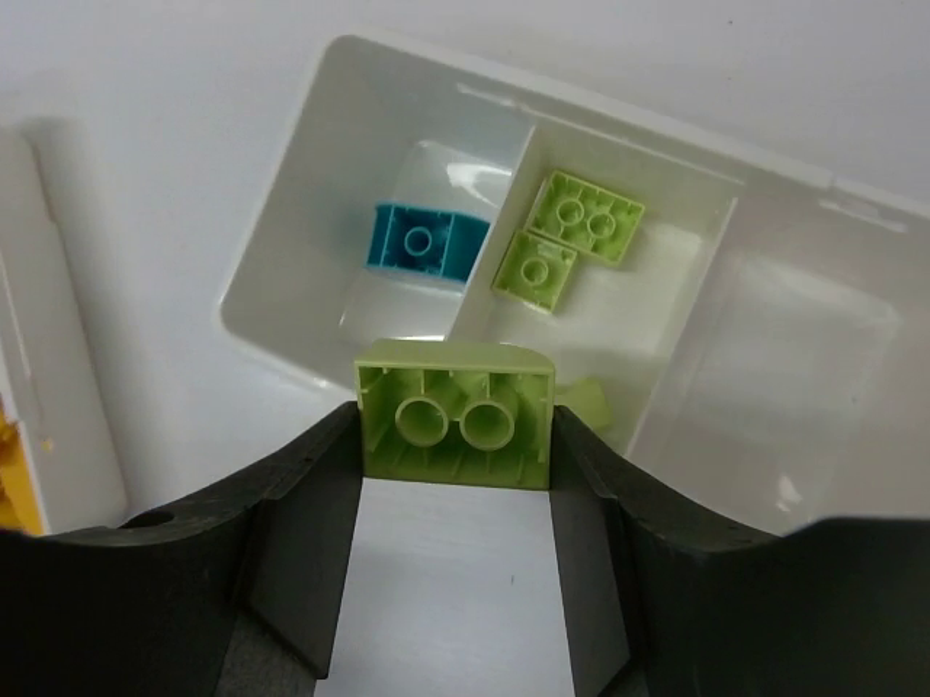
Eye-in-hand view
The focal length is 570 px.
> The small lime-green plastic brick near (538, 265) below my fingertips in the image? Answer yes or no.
No
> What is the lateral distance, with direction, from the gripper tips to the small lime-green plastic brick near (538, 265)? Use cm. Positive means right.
3.4
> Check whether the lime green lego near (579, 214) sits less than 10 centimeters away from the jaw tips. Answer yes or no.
No
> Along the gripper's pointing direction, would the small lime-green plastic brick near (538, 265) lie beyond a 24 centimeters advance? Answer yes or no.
No
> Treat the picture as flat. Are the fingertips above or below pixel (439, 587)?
Above
